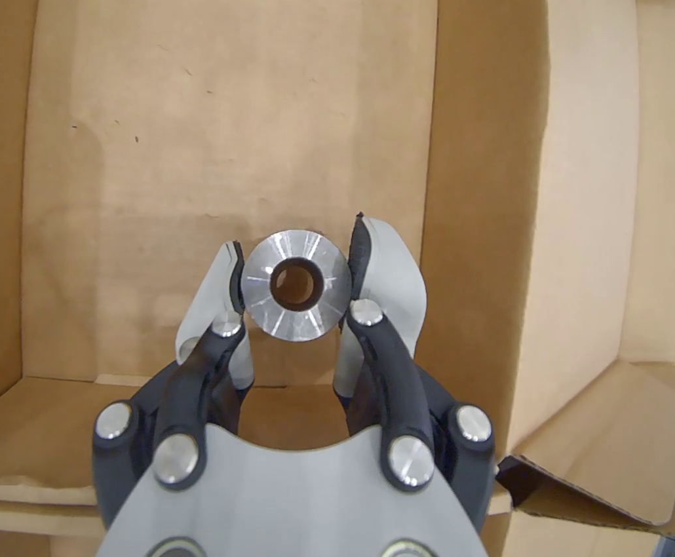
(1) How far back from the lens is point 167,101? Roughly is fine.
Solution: 13 cm.
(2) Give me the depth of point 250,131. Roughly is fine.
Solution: 15 cm.
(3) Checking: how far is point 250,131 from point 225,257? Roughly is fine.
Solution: 8 cm.
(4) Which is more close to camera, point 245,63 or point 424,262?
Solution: Point 245,63.
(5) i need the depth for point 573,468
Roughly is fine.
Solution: 13 cm.
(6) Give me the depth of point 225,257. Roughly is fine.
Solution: 11 cm.
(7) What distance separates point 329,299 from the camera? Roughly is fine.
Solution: 11 cm.
